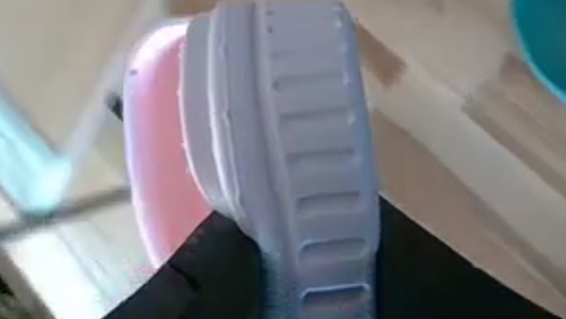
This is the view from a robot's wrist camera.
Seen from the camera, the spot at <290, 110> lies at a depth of 0.084 m.
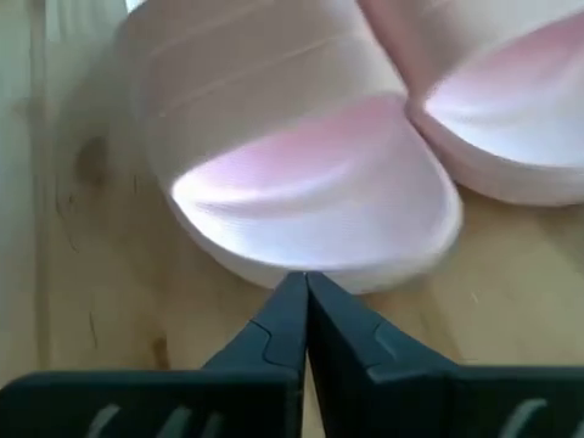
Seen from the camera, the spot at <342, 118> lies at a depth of 0.139 m.
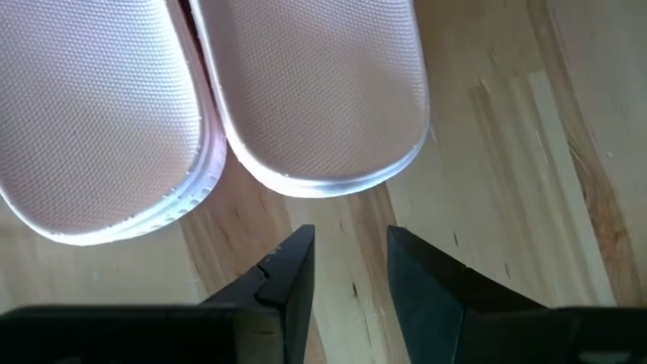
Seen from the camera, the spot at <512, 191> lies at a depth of 0.148 m.
